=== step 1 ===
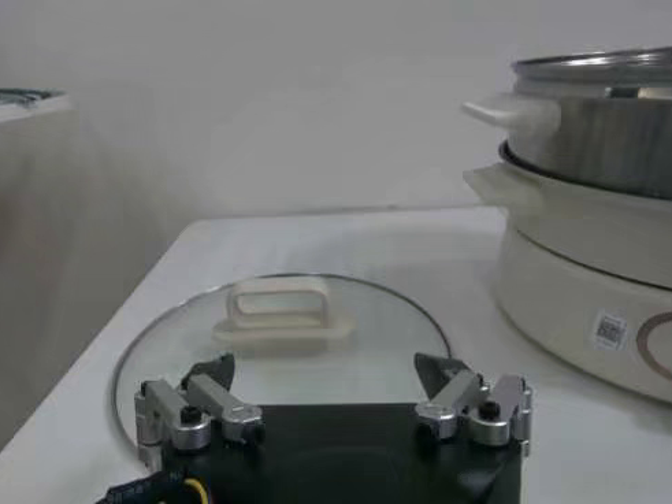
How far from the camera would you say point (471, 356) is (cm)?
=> 38.4 cm
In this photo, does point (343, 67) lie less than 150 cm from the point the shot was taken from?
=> Yes
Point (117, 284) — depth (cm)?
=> 77.1 cm
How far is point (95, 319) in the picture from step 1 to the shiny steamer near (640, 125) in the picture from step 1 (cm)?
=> 84.1 cm
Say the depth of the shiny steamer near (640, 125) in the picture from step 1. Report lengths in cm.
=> 26.9 cm
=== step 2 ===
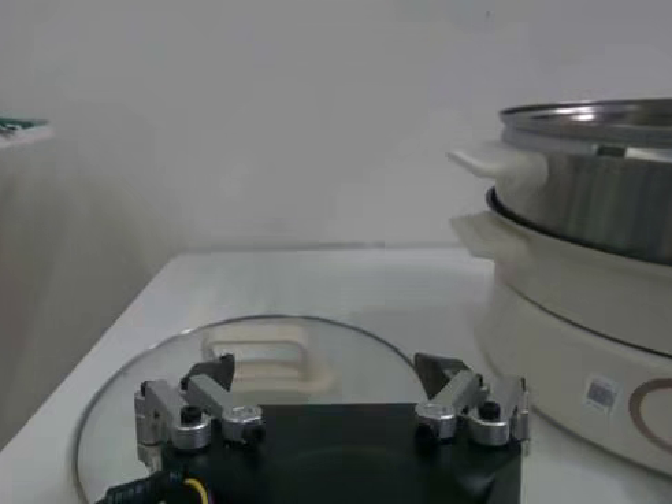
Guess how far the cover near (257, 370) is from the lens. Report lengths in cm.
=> 34.9 cm
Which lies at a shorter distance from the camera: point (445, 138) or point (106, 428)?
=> Point (106, 428)
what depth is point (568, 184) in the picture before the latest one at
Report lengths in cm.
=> 31.3 cm
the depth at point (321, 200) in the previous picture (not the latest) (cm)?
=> 71.7 cm
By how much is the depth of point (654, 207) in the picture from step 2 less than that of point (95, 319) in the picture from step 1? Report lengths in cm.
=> 54.4 cm
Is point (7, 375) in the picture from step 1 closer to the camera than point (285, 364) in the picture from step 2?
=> No
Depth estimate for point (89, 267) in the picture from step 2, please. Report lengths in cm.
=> 71.4 cm
